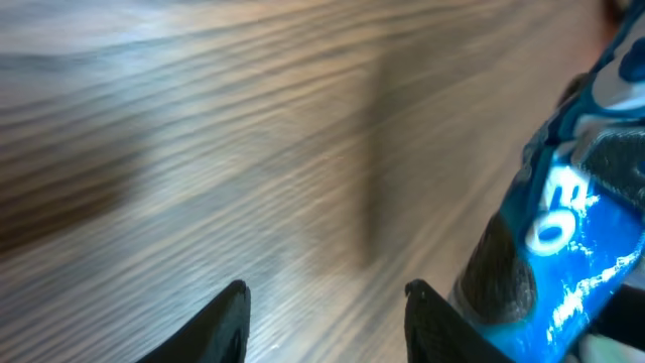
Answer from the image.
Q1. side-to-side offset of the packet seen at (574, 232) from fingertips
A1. Right by 8.2 cm.

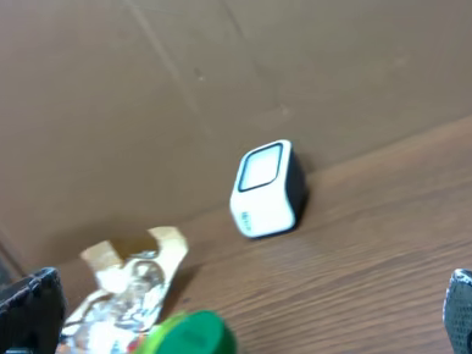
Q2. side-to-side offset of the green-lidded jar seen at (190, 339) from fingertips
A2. Left by 5.0 cm.

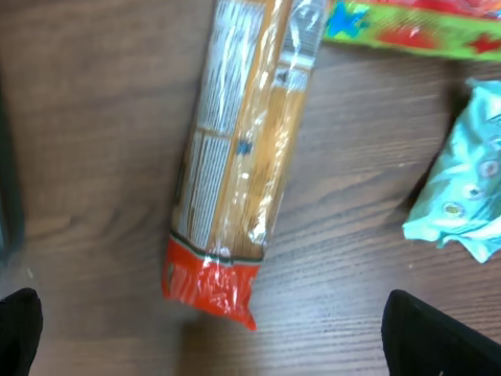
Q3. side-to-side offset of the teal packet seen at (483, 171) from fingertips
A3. Right by 18.7 cm.

